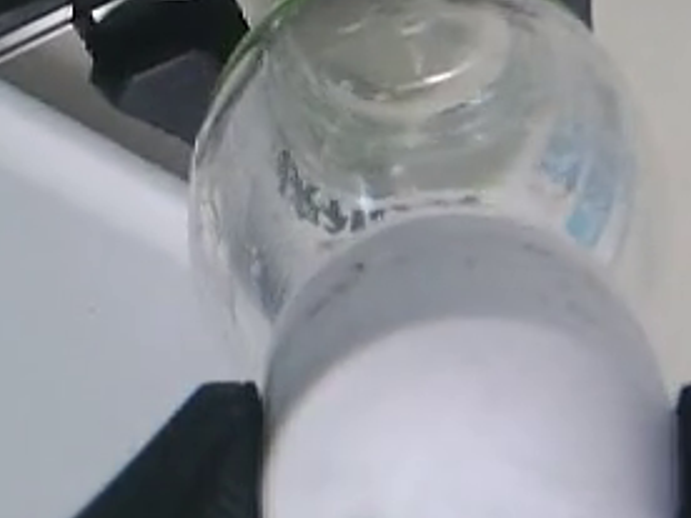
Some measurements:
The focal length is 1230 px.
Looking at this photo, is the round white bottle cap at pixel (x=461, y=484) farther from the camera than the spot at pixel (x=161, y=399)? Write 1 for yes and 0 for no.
0

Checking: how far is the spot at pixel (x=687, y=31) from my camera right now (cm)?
34.5 cm

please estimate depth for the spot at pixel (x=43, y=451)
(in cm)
33.0 cm

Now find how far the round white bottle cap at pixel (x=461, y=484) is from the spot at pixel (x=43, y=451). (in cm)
24.9 cm

